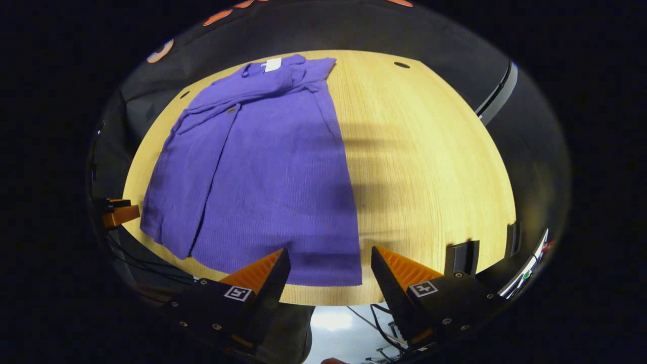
Depth to the spot at pixel (300, 67), please. Answer in a sentence.
It's roughly 299mm from the lens.

The spot at pixel (360, 193): how much farther than the spot at pixel (364, 267)? Tell me briefly.
By about 30mm.

Estimate depth: the spot at pixel (382, 300). Answer in a sentence.
It's 129mm away.

Between the spot at pixel (203, 185) and the spot at pixel (389, 121), what's closest to the camera? Tell me briefly.
the spot at pixel (203, 185)

Need depth of the spot at pixel (363, 159) from the camera. Answer in a sentence.
That's 193mm.

